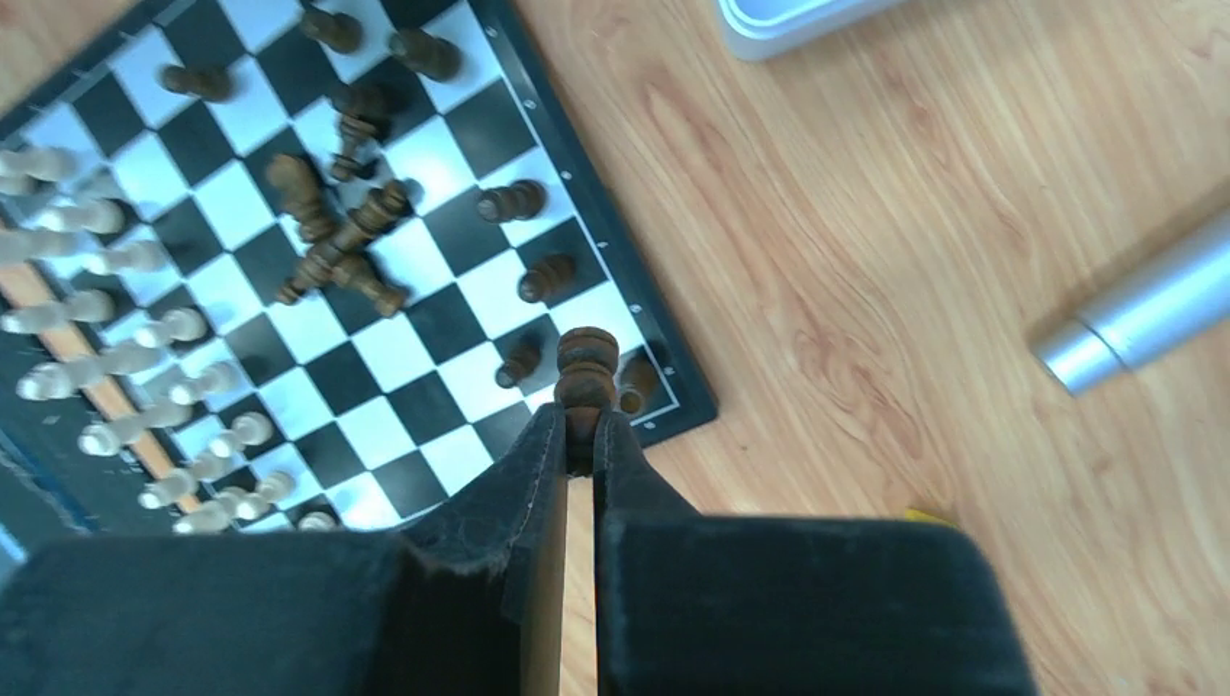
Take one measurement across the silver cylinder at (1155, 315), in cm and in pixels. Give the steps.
Physical size ≈ 3.1 cm
Edges: (1127, 274), (1176, 345)
Apparent size = √((1176 − 1127)² + (345 − 274)²) = 86 px
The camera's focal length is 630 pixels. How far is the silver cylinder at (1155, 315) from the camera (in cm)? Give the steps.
Distance from the camera = focal length × physical size / apparent size = 630 × 3.1 / 86 = 22.7 cm
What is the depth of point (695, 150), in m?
0.265
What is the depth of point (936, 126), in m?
0.248
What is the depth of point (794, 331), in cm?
28.0
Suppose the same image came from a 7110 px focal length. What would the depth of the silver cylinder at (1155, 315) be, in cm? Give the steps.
Distance from the camera = focal length × physical size / apparent size = 7110 × 3.1 / 86 = 256.3 cm
